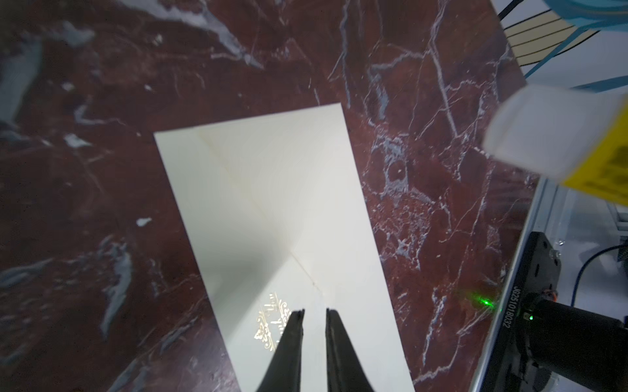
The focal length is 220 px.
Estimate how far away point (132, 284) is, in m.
0.101
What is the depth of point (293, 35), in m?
0.140
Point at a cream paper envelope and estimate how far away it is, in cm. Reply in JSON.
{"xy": [262, 176], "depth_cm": 12.9}
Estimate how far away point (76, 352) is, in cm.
9.2
